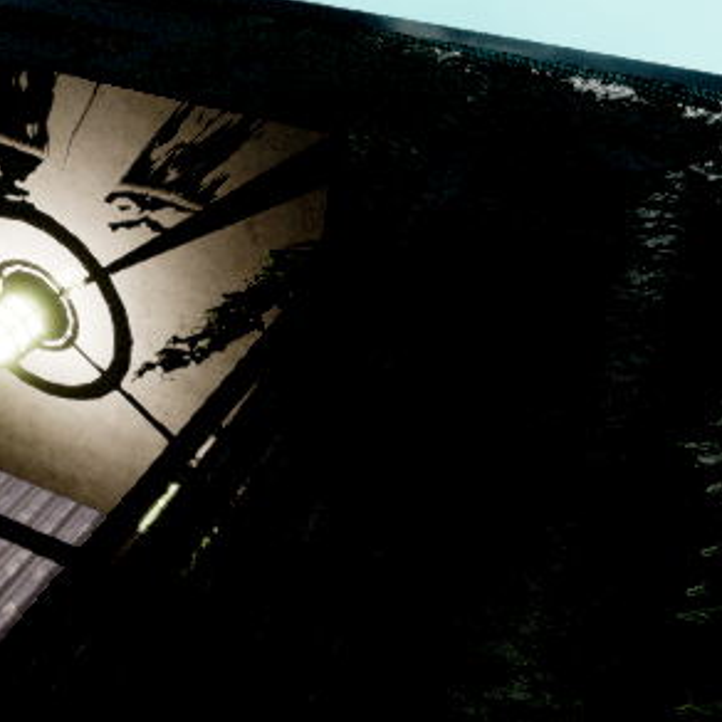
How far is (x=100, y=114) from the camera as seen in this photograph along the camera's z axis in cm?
301

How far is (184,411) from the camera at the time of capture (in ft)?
12.3

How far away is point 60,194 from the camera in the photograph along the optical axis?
3.28m

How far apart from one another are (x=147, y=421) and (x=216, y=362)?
65 cm

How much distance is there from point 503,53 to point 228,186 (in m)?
2.70

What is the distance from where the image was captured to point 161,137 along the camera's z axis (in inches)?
117

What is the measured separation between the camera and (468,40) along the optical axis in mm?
5106

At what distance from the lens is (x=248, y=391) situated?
7.85ft

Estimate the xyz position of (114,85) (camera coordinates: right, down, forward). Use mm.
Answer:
(-922, -1012, 2926)

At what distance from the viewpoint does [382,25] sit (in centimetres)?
521

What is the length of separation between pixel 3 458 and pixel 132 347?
5.08 ft

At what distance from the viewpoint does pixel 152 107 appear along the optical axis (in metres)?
2.91

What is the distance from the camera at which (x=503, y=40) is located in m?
5.11

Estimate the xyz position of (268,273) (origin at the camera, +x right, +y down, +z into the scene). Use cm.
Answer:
(-35, -31, 289)

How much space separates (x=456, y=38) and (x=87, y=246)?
2.86 meters

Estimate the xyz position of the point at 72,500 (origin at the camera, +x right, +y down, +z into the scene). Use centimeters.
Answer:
(-173, 83, 450)
